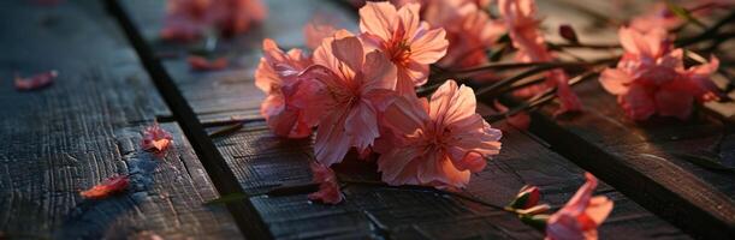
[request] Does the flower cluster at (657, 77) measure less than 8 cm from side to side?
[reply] Yep.
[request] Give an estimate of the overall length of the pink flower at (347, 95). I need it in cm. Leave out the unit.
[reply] 4.1
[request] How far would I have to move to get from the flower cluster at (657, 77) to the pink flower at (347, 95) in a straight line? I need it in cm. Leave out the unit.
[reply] 13.0
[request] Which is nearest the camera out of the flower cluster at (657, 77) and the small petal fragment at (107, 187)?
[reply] small petal fragment
